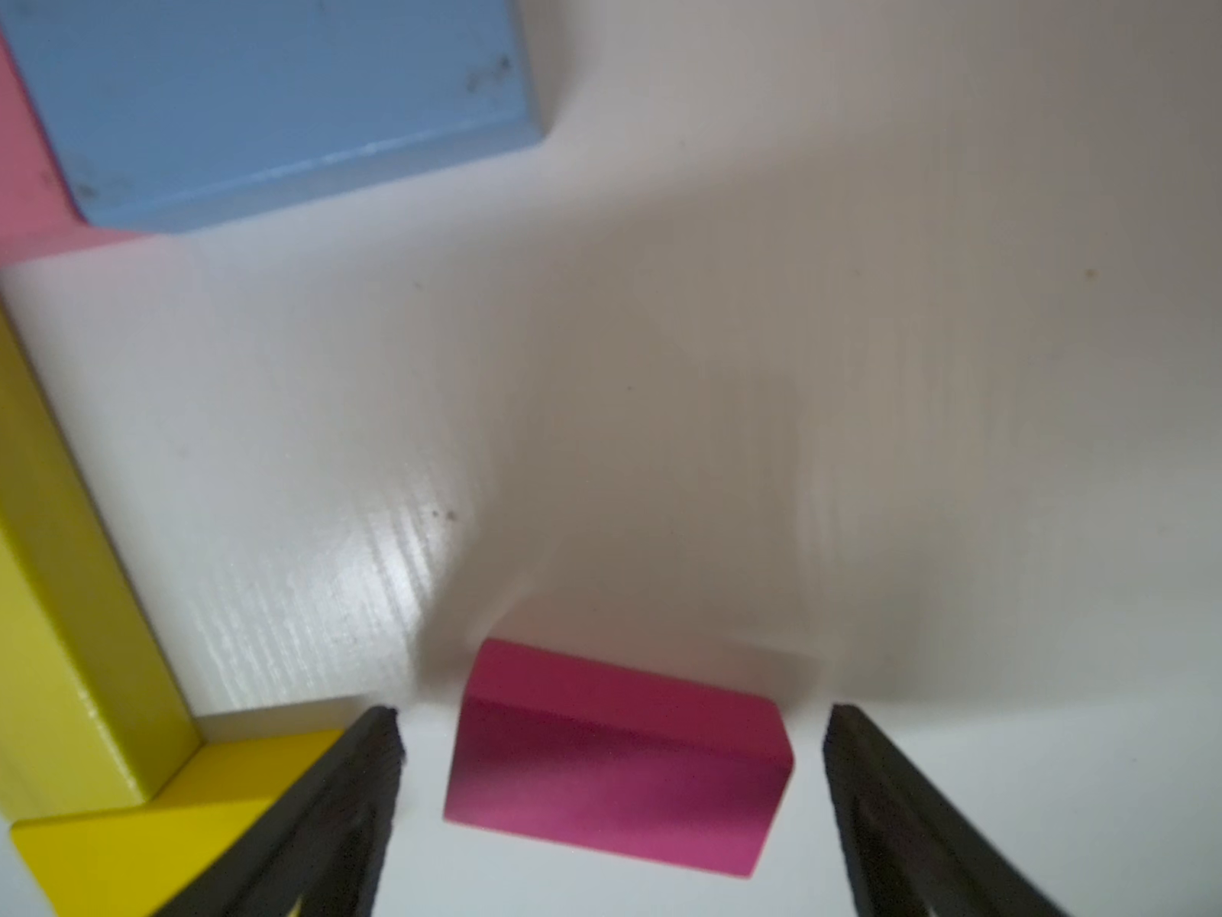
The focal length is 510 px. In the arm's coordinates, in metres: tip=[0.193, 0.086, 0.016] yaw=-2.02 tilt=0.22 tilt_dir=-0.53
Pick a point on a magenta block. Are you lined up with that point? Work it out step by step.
Magenta block: pixel (618, 763)
Where the gripper would land: (607, 747)
Error right in the picture ~ 0.002 m
Error up in the picture ~ 0.000 m
Picture right, in the arm's axes = (cos(yaw), sin(yaw)) = (cos(-2.02), sin(-2.02)) = (-0.434, -0.901)
Picture up, in the arm's axes = (-sin(yaw), cos(yaw)) = (0.901, -0.434)
Move = error right * picture right + error up * picture up = 0.002 * (-0.434, -0.901) + 0.000 * (0.901, -0.434) = (-0.001, -0.002) m
Goal = tip + move = (0.193, 0.086) + (-0.001, -0.002) = (0.192, 0.084) m
Length of the move = sqrt((-0.001)**2 + (-0.002)**2) = 0.002 m
Lined up (within 0.02 m)? 0.002 < 0.02, so yes
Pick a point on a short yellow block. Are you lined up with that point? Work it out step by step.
Short yellow block: pixel (145, 841)
Where the gripper would land: (607, 747)
Error right in the picture ~ -0.087 m
Error up in the picture ~ -0.019 m
Picture right, in the arm's axes = (cos(yaw), sin(yaw)) = (cos(-2.02), sin(-2.02)) = (-0.434, -0.901)
Picture up, in the arm's axes = (-sin(yaw), cos(yaw)) = (0.901, -0.434)
Move = error right * picture right + error up * picture up = -0.087 * (-0.434, -0.901) + (-0.019) * (0.901, -0.434) = (0.021, 0.087) m
Goal = tip + move = (0.193, 0.086) + (0.021, 0.087) = (0.214, 0.173) m
Length of the move = sqrt(0.021**2 + 0.087**2) = 0.089 m
Lined up (within 0.02 m)? 0.089 >= 0.02, so no
